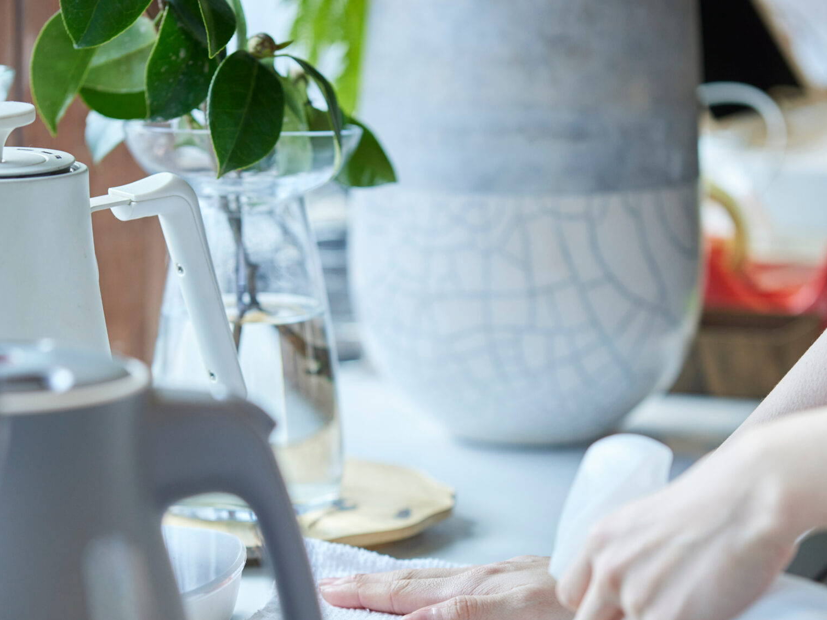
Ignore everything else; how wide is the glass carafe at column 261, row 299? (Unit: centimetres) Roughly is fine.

11

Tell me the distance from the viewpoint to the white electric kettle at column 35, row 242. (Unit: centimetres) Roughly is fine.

109

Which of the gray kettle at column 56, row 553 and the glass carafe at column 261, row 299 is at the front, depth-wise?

gray kettle

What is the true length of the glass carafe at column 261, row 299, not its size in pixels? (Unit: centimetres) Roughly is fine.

25

